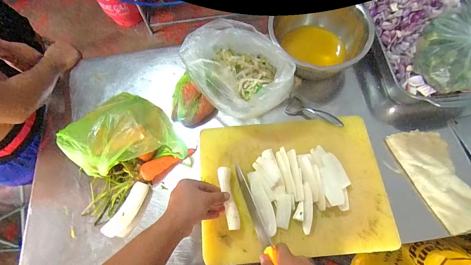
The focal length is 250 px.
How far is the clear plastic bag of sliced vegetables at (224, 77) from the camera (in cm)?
59.5
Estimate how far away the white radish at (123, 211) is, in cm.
54.9
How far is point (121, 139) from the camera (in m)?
0.532
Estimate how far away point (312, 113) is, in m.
0.617
